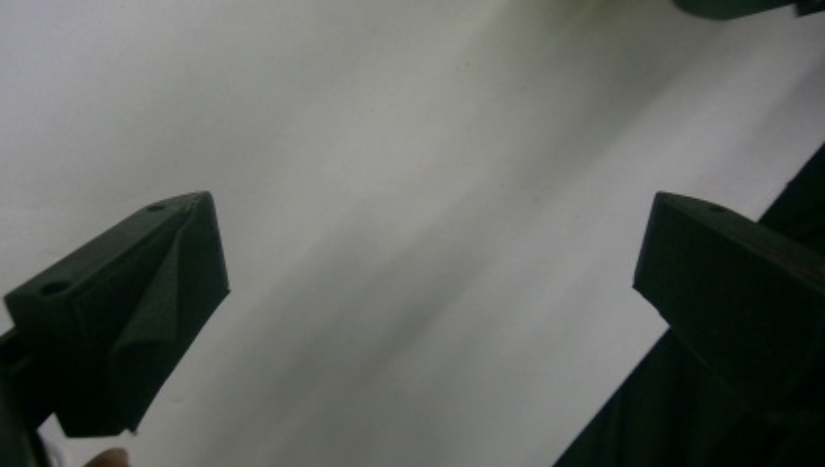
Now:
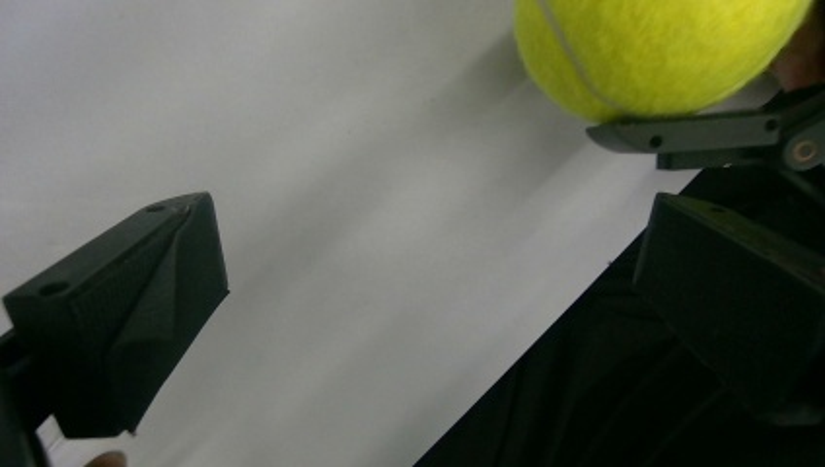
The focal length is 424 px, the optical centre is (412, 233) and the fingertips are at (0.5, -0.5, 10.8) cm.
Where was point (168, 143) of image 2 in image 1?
[174, 136]
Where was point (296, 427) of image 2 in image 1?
out of view
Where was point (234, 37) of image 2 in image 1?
[237, 17]
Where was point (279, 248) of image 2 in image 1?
[302, 252]
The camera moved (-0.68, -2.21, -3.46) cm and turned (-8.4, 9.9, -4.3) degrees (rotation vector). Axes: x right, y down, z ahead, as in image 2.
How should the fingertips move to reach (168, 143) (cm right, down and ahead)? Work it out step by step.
Match in image 1: (174, 136)
Lens distortion: small
Without the rotation = (174, 136) rotated by (8.4, -9.9, 4.3) degrees = (62, 26)
Disparity in y = 26 - 143 = -117 px
Pixels from centre = 26 - 233 = -207 px
Depth = (focal length * move down - pixels from centre * move ahead) / disparity = (424 * (-2.21) - (-207) * (-3.46)) / (-117) = (-937.04 - 716.22) / (-117) = -1653.26 / (-117) = 14.1 cm
Right of the camera = (x - centre x) * depth / focal length = (168 - 412) * 14.1 / 424 = -8.1 cm
Down from the camera = (y - centre y) * depth / focal length = (143 - 233) * 14.1 / 424 = -3.0 cm
From the fingertips = (right, down, depth) - fingertips = (-8.1, -3.0, 14.1) - (0.5, -0.5, 10.8) = (-8.6, -2.5, 3.3) cm
Would the fingertips close on that exact spot? no
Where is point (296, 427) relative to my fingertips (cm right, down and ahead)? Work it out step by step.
Match in image 1: out of view, so can't triangulate
Depth by eye ~ 17.8 cm
Right of the camera = (x - centre x) * depth / focal length = (296 - 412) * 17.8 / 424 = -4.9 cm
Down from the camera = (y - centre y) * depth / focal length = (427 - 233) * 17.8 / 424 = 8.1 cm
From the fingertips = (right, down, depth) - fingertips = (-4.9, 8.1, 17.8) - (0.5, -0.5, 10.8) = (-5.4, 8.6, 7.0) cm
Would the fingertips close on that exact spot? no
